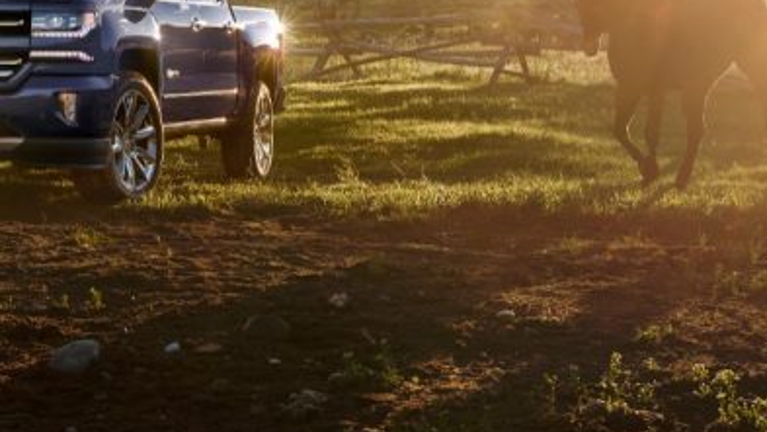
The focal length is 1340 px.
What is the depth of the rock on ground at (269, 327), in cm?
639.1
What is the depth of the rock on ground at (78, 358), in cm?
566.8
